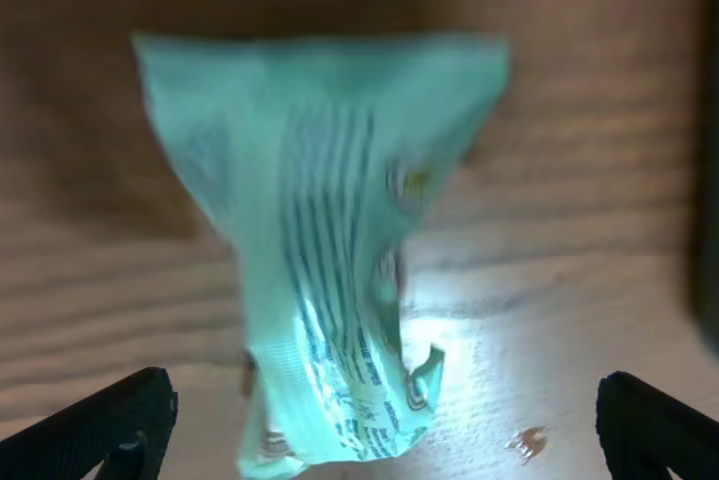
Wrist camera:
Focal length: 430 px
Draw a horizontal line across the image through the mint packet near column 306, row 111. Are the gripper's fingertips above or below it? Below.
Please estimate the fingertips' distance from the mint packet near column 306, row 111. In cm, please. 6 cm.
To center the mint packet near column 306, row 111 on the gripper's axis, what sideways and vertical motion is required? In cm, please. Left by 2 cm, then up by 6 cm.
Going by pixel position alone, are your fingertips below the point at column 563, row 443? No.
